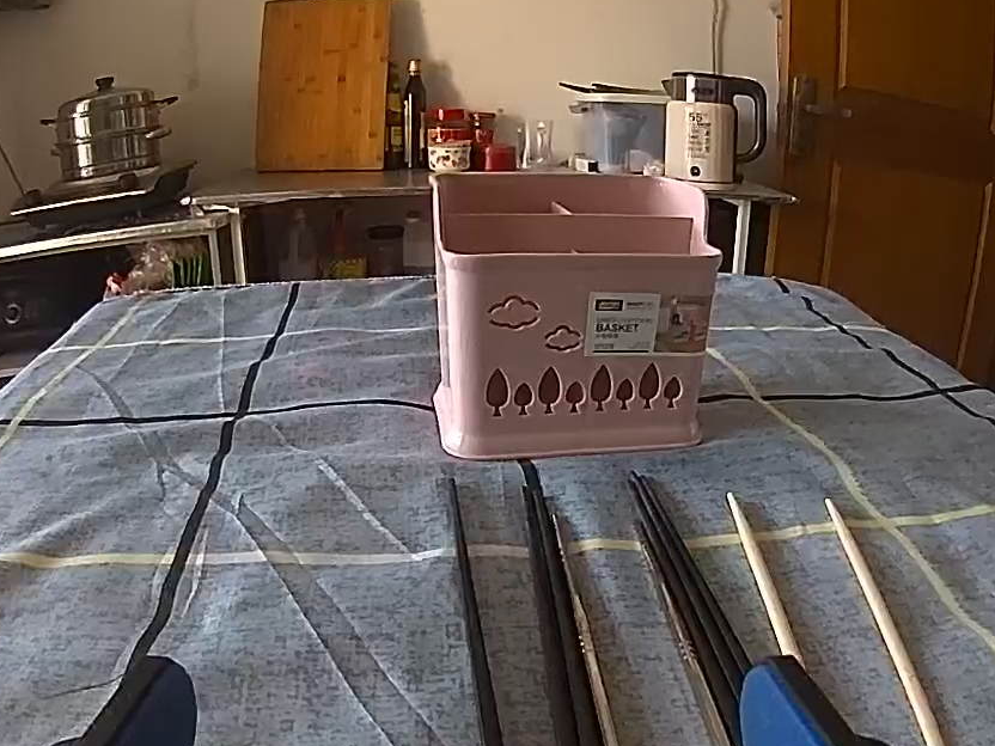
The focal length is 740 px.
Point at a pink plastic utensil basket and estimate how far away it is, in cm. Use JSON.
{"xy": [577, 337], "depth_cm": 37.4}
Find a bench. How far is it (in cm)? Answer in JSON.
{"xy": [25, 616], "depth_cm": 26.8}
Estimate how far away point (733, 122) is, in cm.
128.6
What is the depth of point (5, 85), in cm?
143.6
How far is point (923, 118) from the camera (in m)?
1.362
